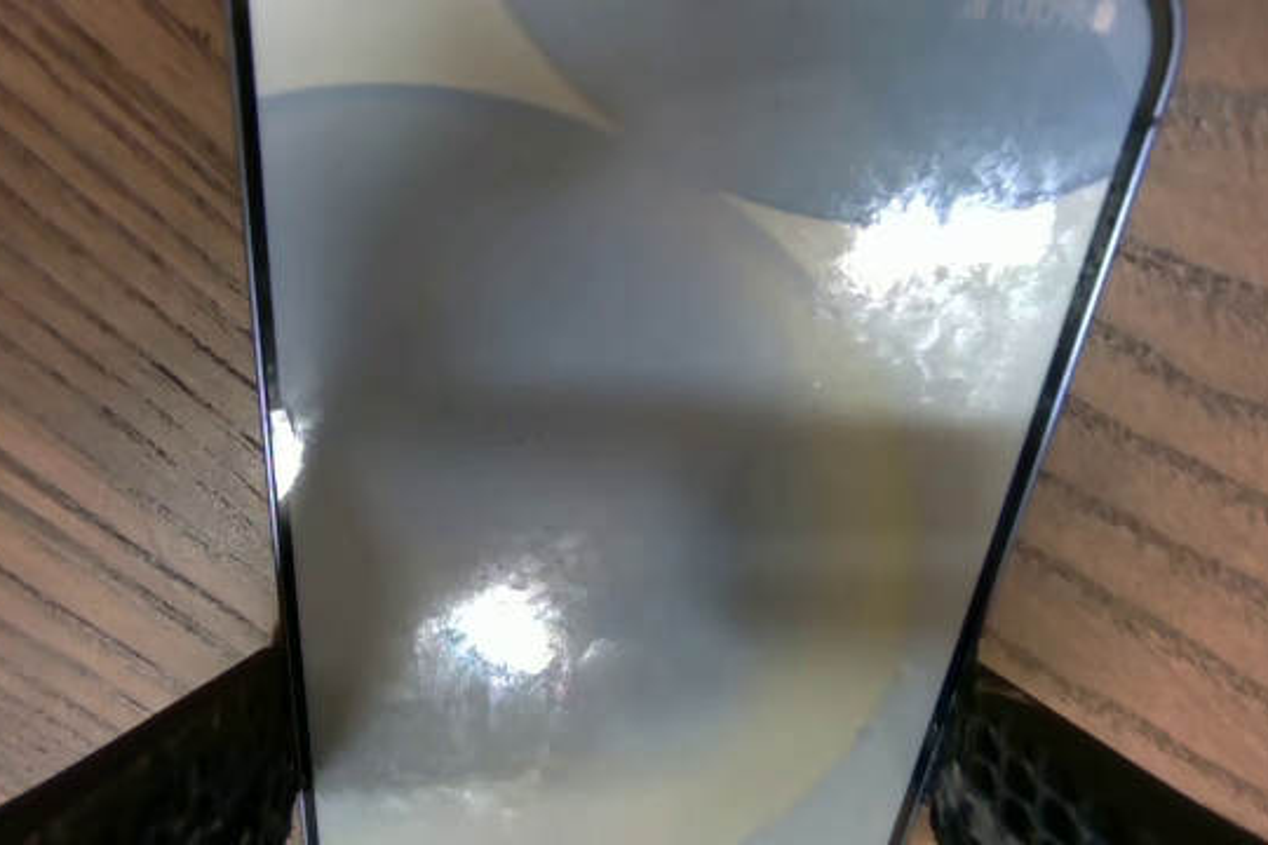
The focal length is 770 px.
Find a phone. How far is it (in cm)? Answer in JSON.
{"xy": [684, 245], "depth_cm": 7.2}
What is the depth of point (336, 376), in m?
0.077
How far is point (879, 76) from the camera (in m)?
0.066
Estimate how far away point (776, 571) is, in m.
0.085
